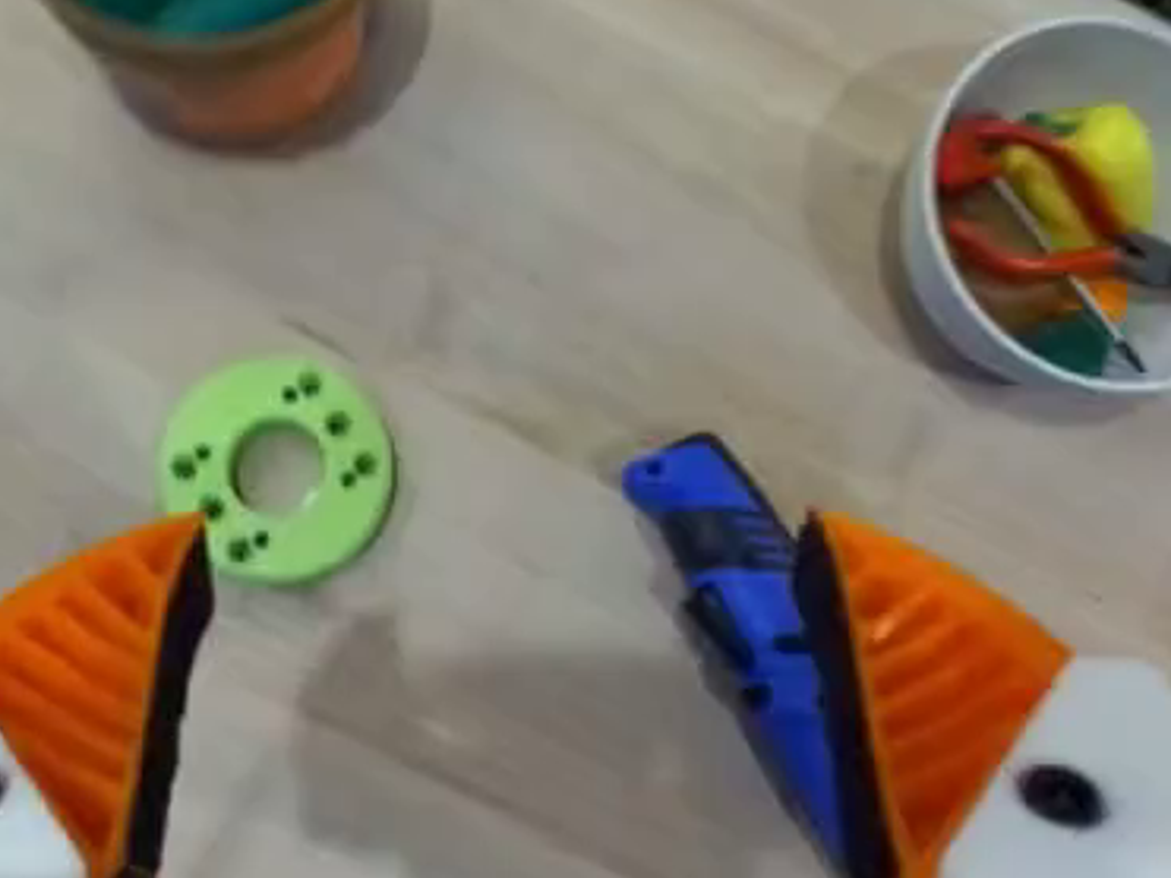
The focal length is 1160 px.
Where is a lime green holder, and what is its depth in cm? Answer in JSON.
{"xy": [276, 390], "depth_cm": 44.9}
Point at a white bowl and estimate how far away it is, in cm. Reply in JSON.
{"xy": [1071, 61], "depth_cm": 46.0}
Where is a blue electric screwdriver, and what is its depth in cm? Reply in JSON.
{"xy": [692, 487], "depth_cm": 44.5}
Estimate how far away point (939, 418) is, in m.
0.497
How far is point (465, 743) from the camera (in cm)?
45.5
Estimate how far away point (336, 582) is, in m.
0.460
